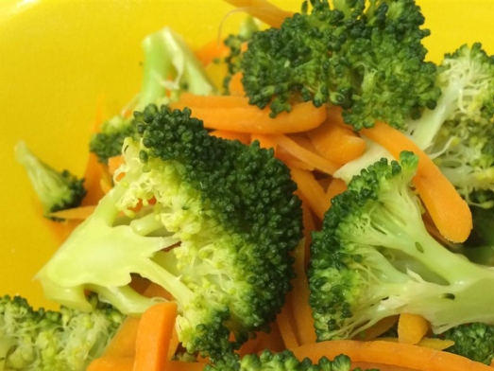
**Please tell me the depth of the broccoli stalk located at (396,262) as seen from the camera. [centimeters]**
about 16.9 centimeters

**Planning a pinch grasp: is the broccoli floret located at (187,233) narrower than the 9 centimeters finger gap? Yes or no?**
yes

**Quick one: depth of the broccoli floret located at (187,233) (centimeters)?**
about 16.3 centimeters

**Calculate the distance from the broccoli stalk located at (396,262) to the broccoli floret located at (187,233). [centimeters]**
about 3.9 centimeters

